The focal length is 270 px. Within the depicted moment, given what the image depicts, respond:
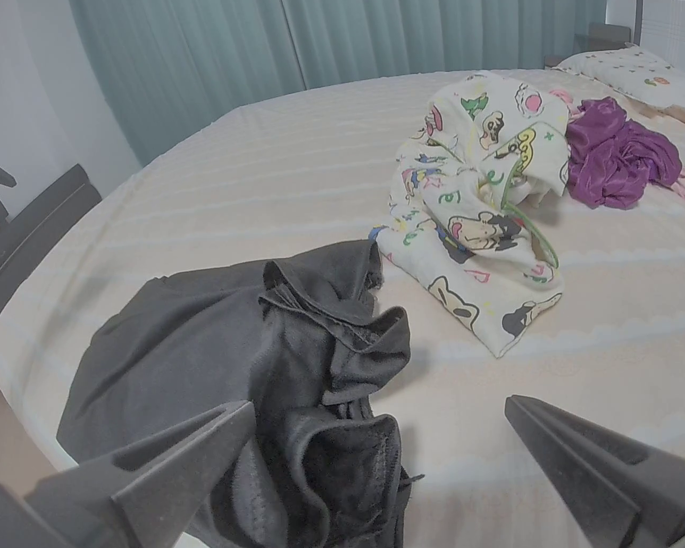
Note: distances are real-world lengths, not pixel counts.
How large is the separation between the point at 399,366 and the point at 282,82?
1759 mm

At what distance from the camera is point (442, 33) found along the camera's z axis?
3.407 ft

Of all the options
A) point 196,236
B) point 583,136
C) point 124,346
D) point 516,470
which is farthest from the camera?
point 196,236

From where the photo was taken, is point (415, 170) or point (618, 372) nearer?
point (618, 372)

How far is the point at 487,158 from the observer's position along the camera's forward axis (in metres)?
0.190

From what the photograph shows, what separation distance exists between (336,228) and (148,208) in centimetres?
47.7

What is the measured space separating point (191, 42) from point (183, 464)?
209.4 cm

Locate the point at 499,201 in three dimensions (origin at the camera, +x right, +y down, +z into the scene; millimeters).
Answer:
(115, -53, 180)

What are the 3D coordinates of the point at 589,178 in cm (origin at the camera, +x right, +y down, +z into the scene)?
(26.4, -10.3, 21.7)

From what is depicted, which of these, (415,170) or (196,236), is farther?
(196,236)

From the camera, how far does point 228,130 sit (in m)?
0.861

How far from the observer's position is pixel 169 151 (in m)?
0.951

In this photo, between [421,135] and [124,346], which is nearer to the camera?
[124,346]

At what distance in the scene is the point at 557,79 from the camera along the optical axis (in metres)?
0.638

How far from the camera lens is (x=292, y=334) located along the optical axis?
168 mm

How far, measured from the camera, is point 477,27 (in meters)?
0.968

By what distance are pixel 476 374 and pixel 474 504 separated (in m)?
0.077

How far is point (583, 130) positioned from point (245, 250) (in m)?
0.425

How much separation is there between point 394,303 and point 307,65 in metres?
1.622

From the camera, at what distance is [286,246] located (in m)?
0.300

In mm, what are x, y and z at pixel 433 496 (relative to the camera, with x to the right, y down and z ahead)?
(44, 116, 115)

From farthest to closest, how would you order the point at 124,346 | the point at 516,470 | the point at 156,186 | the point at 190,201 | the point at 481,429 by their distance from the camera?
the point at 156,186 → the point at 190,201 → the point at 124,346 → the point at 481,429 → the point at 516,470

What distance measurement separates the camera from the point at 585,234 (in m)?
0.205
